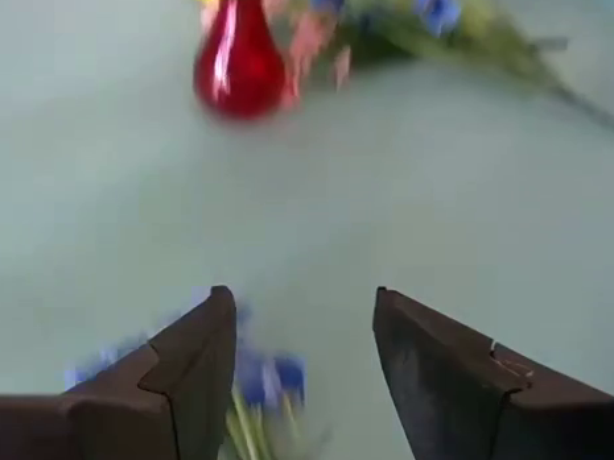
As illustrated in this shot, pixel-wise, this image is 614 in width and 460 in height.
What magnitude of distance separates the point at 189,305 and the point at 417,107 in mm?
243

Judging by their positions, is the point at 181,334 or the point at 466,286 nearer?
the point at 181,334

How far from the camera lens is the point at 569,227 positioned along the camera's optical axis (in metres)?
0.316

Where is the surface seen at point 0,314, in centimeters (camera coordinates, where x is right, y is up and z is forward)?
(-16.8, -4.7, 21.9)

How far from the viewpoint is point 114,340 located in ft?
0.731

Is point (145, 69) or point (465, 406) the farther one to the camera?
point (145, 69)

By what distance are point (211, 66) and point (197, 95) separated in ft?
0.082

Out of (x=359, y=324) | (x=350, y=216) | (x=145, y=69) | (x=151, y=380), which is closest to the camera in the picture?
(x=151, y=380)

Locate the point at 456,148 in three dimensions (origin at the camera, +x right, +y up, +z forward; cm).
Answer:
(11.4, 6.3, 33.9)

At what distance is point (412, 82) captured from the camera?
37.3 centimetres

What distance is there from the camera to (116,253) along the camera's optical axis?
0.249 metres

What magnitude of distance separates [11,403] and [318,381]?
21.1 centimetres

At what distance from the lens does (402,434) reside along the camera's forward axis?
224mm

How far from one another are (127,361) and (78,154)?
263 mm

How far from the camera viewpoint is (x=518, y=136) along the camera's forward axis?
0.357 metres

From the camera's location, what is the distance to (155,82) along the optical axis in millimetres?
327

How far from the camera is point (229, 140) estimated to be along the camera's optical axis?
308mm
